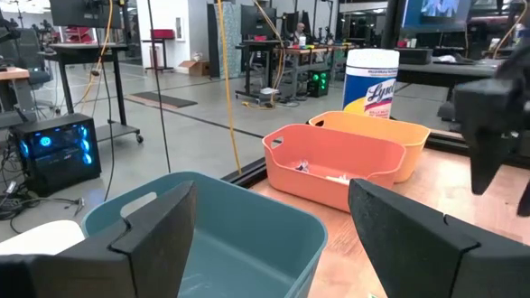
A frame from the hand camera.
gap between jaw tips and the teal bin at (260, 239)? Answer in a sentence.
I'd put it at 0.222 m.
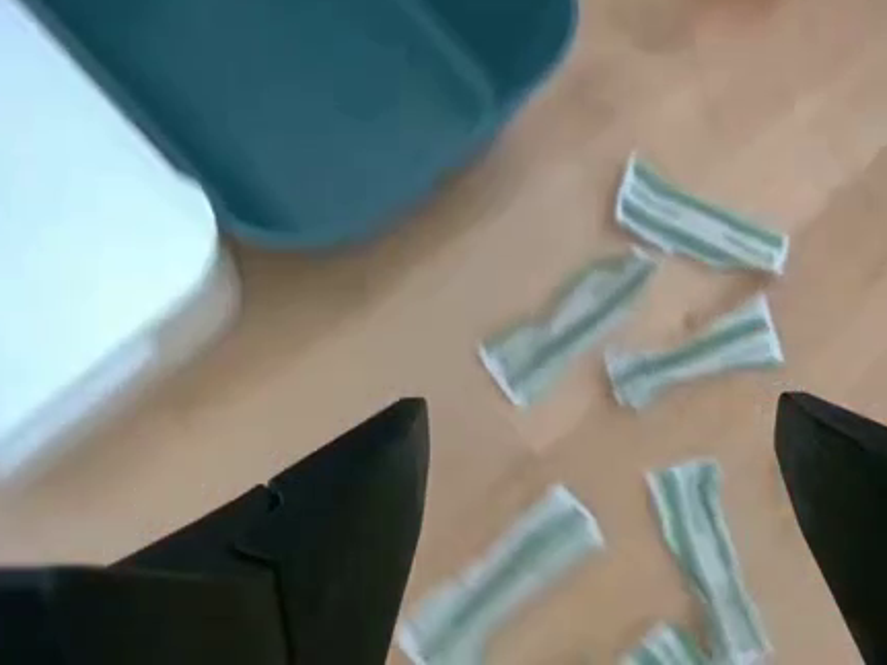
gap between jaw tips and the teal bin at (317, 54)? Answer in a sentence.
I'd put it at 0.238 m.
